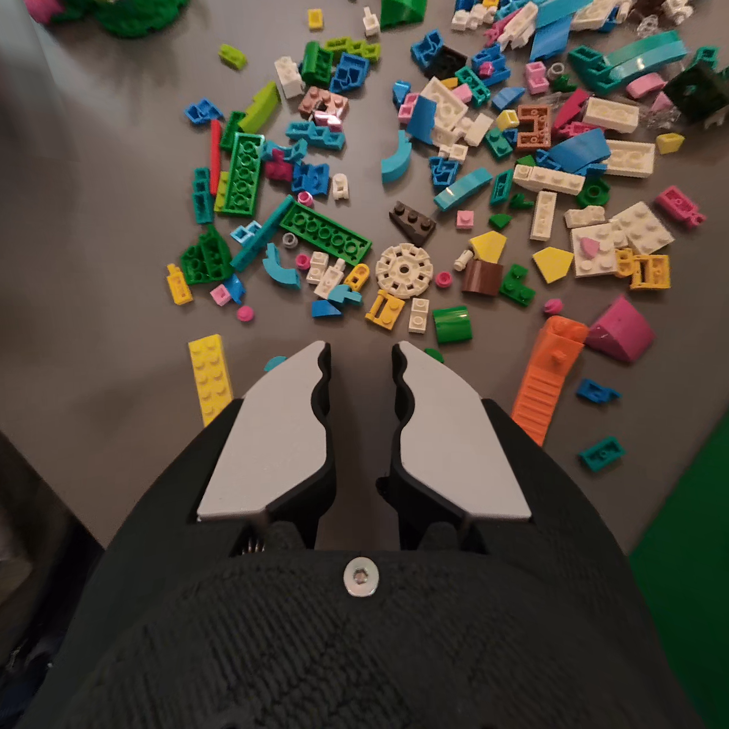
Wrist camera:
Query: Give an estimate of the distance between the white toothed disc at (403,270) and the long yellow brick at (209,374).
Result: 11.1 cm
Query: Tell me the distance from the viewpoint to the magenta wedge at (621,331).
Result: 13.4 cm
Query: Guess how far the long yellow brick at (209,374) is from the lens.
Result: 15.4 cm
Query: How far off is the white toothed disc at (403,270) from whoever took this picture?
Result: 15.5 cm
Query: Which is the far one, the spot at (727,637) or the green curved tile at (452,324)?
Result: The green curved tile at (452,324)
